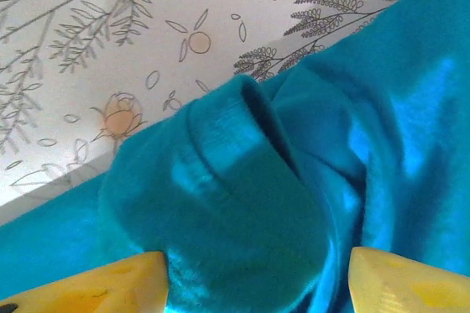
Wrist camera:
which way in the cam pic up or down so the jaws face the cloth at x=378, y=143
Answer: up
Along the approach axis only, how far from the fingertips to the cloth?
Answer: 3.9cm
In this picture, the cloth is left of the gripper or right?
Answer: right
